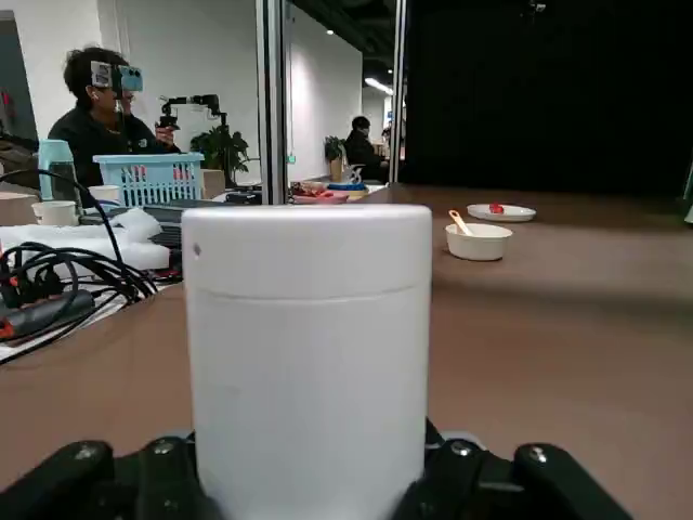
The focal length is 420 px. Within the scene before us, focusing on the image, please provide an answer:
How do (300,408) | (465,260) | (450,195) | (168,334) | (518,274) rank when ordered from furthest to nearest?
1. (450,195)
2. (465,260)
3. (518,274)
4. (168,334)
5. (300,408)

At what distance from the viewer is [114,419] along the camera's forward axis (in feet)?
1.04

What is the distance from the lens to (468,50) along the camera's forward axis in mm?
1674

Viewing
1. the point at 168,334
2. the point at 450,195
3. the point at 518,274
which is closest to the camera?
the point at 168,334

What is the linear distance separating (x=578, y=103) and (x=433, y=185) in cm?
63.0

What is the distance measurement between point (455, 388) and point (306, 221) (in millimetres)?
326

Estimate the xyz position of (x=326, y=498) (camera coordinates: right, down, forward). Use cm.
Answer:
(-0.4, 4.7, 8.5)

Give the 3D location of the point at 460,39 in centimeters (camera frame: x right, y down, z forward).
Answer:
(45.0, -90.8, 167.1)

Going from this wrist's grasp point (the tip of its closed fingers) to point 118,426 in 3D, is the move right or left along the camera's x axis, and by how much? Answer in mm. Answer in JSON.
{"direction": "left", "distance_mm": 162}

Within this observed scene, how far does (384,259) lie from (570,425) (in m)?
0.31

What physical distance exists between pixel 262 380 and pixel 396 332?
28mm

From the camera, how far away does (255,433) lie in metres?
0.08

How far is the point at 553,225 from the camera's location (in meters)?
1.06

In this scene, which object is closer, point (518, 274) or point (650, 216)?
point (518, 274)

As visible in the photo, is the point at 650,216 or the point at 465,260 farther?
the point at 650,216

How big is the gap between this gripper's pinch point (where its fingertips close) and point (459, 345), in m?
0.31

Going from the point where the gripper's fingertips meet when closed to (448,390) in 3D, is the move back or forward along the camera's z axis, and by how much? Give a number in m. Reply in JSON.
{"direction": "forward", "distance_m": 0.203}

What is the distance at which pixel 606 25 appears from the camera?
1505mm

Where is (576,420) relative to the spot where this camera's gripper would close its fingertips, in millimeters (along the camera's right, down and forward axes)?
(184, 69, 165)

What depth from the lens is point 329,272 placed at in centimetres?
7.6

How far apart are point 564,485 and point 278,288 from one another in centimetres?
7.4

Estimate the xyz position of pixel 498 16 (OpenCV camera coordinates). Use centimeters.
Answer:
(57.9, -96.1, 160.5)

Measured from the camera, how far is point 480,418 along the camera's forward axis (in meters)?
0.32

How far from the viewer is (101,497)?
0.312 feet

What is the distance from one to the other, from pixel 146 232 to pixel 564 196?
1.49 metres

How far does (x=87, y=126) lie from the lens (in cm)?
148.5
